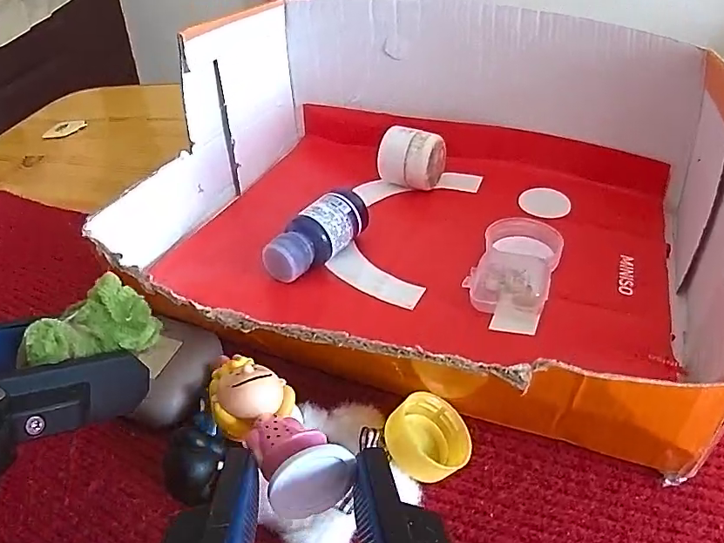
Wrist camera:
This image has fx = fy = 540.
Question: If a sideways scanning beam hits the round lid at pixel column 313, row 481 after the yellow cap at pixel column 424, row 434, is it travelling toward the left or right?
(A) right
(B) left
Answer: B

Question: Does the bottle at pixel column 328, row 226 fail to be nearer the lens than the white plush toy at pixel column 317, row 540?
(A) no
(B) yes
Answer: B

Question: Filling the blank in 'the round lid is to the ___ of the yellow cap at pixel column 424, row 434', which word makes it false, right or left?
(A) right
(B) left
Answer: A

